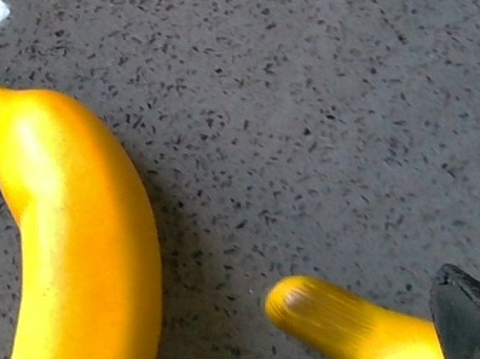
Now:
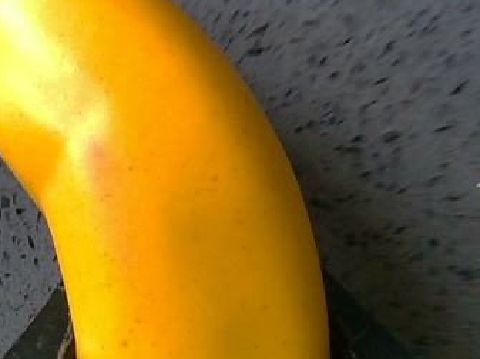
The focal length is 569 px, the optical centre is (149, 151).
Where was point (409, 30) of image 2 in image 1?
[213, 183]
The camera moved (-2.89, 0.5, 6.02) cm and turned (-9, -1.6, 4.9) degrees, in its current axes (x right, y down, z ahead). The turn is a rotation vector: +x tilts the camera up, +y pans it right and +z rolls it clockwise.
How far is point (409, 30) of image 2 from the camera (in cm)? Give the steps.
Match in image 1: (213, 183)
Lens distortion: small
Corrected for the turn = (213, 183) rotated by (9, 1.6, -4.9) degrees = (228, 87)
Parallax in x = 228 − 409 = -181 px
Pixels from centre = 228 − 149 = 79 px
Depth = (focal length × move right − pixels from centre × move ahead) ÷ parallax = (569 × (-2.89) − 79 × 6.02) ÷ (-181) = (-1644.41 − 475.58) ÷ (-181) = -2119.99 ÷ (-181) = 11.7 cm
